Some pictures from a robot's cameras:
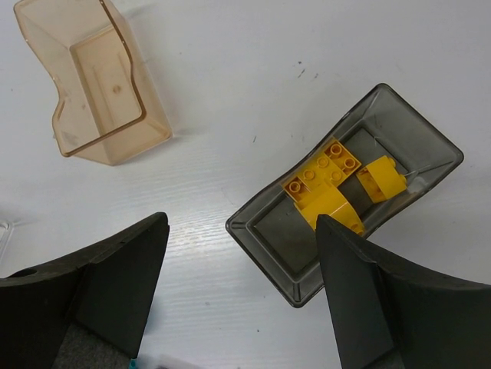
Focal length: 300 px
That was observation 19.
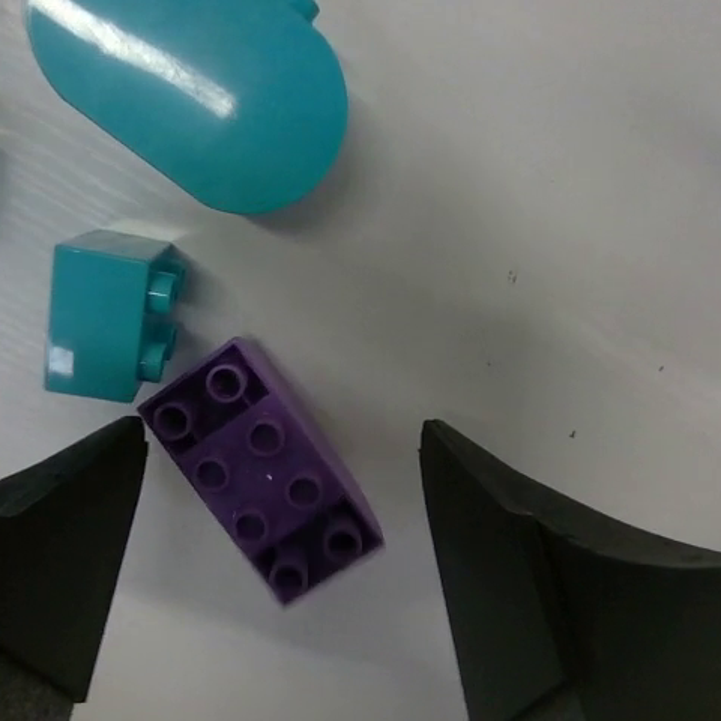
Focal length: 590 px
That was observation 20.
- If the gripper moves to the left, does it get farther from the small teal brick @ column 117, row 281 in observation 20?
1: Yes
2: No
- 2
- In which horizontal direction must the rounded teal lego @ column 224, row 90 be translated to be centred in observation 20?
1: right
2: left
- 1
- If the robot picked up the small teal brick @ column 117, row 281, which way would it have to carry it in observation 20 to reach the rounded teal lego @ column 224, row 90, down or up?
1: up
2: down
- 1
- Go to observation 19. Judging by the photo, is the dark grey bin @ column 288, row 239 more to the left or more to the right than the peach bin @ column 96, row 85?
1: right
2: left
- 1
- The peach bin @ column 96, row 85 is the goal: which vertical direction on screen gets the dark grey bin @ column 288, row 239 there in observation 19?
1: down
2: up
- 2
